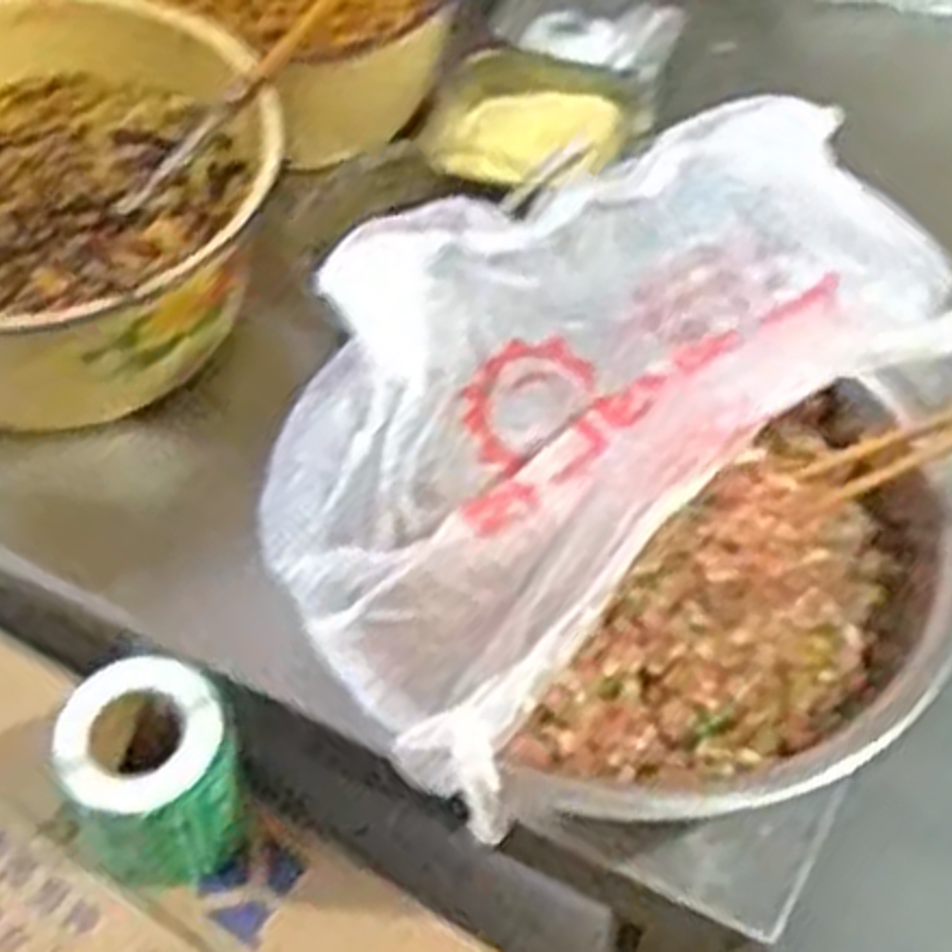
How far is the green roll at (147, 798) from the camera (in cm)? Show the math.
Endpoints: (145, 654), (145, 885)
Physical size ~ 10.1 cm
Size in the image = 885 - 654 = 231 px
Focal length ~ 1570 px
Depth = focal length * physical size / size in the image = 1570 * 10.1 / 231 = 68.6 cm
